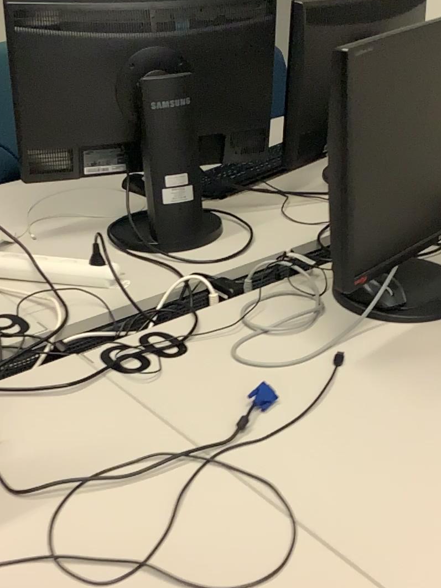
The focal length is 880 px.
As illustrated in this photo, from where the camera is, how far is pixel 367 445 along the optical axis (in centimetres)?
119

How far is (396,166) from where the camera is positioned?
1.39 meters

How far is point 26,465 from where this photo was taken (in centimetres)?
117

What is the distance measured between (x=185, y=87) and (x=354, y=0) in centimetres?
56

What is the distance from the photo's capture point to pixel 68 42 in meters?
1.72

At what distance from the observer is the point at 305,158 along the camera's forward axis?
210 cm

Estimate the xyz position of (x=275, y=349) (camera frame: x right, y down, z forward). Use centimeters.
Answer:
(9, 9, 143)

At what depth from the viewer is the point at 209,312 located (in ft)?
5.14

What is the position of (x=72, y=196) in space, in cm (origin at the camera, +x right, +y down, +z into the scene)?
(-34, -23, 206)

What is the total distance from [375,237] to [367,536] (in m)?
0.56

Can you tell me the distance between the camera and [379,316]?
4.97 feet

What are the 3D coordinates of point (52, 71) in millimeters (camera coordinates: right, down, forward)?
(-327, -431, 1732)

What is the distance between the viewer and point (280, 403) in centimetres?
129

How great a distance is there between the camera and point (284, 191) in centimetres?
211
